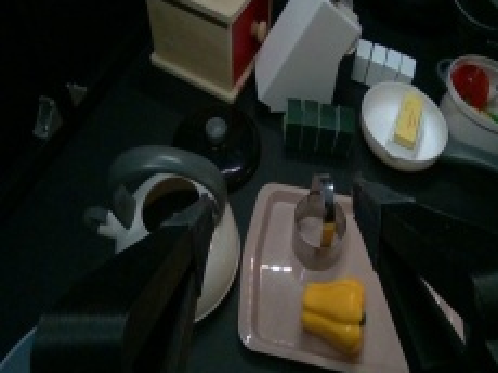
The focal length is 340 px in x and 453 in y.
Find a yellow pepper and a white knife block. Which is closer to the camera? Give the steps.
Yellow pepper: pixel (334, 313), depth ≈ 28.3 cm
White knife block: pixel (304, 53), depth ≈ 40.4 cm
Depths: 28.3 < 40.4
Closer to the camera: yellow pepper
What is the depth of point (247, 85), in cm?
48.7
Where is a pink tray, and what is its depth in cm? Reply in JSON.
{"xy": [273, 280], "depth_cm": 33.6}
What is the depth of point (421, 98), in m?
0.457
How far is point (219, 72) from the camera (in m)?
0.452
